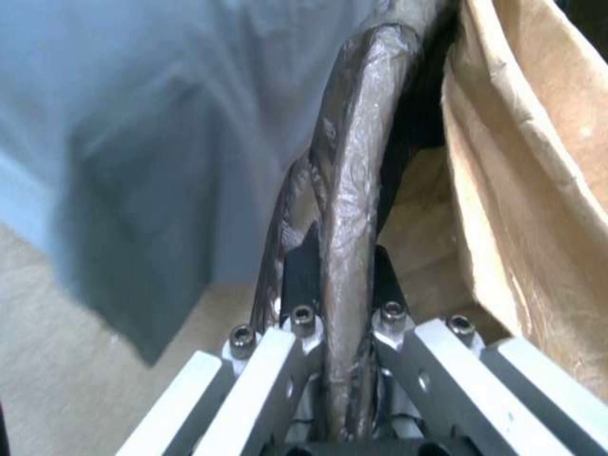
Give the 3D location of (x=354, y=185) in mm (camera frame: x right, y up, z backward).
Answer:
(17, 11, -103)

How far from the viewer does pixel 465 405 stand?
2.80 inches

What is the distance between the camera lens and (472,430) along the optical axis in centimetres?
7.0

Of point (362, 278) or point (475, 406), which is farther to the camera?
point (362, 278)

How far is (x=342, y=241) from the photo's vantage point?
0.333ft

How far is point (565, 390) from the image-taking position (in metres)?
0.072

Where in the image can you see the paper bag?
[539, 165]

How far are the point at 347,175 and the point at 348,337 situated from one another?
0.129 feet

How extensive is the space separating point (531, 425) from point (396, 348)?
3.6cm

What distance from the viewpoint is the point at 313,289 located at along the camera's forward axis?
0.111 meters

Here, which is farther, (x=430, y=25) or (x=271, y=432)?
(x=430, y=25)

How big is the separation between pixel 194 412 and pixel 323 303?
0.148 ft

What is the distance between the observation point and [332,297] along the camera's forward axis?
0.100m

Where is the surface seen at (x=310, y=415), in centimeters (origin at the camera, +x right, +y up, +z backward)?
(0.2, -4.3, -9.6)

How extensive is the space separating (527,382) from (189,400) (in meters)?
0.084

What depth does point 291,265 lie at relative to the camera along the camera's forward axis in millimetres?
121

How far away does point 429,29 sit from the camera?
12.0 centimetres
